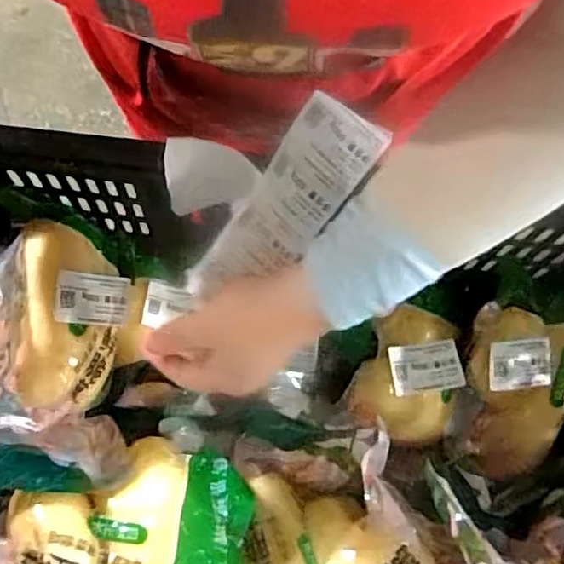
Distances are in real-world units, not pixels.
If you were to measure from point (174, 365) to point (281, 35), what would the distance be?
23.8 centimetres

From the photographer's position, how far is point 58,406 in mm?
481

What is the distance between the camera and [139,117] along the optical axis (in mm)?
608

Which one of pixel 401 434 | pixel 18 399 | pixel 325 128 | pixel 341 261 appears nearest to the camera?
pixel 341 261

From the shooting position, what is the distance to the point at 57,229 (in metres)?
0.477

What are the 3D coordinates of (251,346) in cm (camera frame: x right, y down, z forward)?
(-2.0, 4.1, 37.9)

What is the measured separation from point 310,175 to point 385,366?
0.583 feet

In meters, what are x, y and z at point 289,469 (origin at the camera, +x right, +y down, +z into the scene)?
(0.004, 0.161, 0.517)

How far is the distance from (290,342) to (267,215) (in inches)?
3.48

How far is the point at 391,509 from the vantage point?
431 mm

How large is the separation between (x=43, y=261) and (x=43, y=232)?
2.5 cm

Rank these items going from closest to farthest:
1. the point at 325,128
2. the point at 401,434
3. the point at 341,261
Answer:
the point at 341,261, the point at 325,128, the point at 401,434

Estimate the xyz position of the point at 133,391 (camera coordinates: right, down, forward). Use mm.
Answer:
(-128, 94, 511)

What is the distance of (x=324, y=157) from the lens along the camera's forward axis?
416mm

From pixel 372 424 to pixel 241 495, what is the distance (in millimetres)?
120

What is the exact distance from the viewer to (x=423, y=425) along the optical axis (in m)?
0.517

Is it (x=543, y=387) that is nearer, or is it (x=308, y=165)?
(x=308, y=165)

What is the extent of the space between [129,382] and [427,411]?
0.252 m

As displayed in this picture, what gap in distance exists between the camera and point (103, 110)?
1441mm

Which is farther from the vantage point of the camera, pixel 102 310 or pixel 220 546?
pixel 102 310

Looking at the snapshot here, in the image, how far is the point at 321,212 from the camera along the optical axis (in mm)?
420

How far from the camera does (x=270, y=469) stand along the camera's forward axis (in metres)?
0.522

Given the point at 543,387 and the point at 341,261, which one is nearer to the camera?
the point at 341,261
